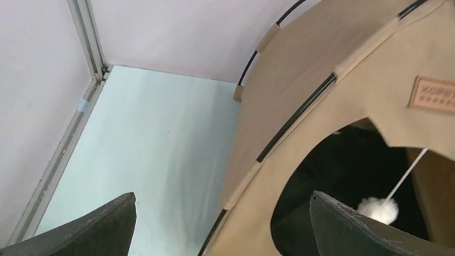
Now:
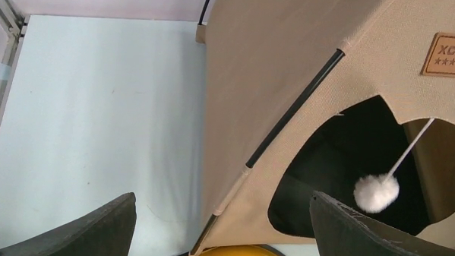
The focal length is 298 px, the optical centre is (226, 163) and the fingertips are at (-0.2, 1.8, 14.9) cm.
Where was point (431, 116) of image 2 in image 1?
[423, 146]
